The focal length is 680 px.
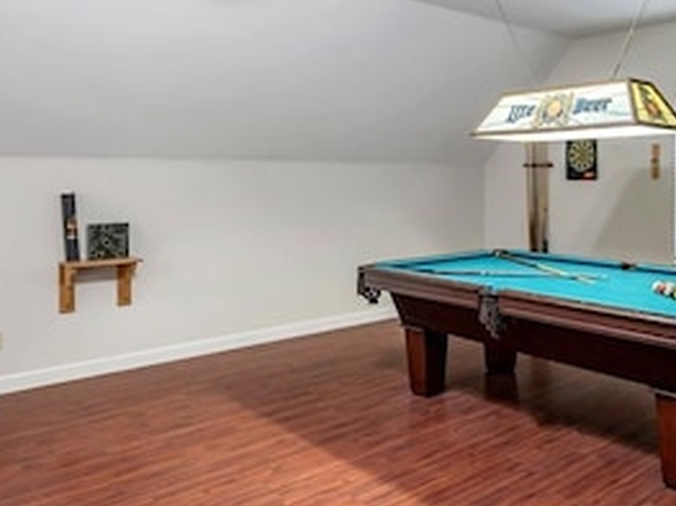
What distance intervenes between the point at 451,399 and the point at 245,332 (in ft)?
7.69

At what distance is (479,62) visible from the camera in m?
5.94

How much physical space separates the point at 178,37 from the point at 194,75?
1.21 feet

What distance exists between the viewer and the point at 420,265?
4823 mm

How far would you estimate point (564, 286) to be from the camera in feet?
12.2

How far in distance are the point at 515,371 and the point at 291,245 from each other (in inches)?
96.9

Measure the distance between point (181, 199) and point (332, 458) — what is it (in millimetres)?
2916

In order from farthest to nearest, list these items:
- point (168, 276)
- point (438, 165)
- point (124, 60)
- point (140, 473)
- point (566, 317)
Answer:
point (438, 165) > point (168, 276) > point (124, 60) > point (140, 473) > point (566, 317)

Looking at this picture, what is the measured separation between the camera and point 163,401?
4.84m

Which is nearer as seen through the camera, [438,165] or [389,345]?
[389,345]

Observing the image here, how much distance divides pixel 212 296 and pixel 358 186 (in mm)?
1715

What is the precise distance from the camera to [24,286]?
5.31 metres

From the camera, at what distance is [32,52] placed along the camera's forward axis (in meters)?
4.55

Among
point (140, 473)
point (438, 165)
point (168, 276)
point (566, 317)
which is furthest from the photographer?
point (438, 165)

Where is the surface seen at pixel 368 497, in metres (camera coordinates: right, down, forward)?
(0.18, 1.08, 3.22)

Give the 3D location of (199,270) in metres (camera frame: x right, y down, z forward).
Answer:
(-1.04, 0.11, 5.99)

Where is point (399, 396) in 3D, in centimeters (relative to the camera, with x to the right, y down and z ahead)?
(45, 92, 455)

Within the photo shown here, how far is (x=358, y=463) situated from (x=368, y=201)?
3620 millimetres

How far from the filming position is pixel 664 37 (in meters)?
5.31

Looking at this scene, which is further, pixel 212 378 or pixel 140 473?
pixel 212 378

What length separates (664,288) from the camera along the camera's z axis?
3337 mm

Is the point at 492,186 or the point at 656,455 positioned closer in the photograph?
the point at 656,455

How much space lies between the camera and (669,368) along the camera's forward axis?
2854mm
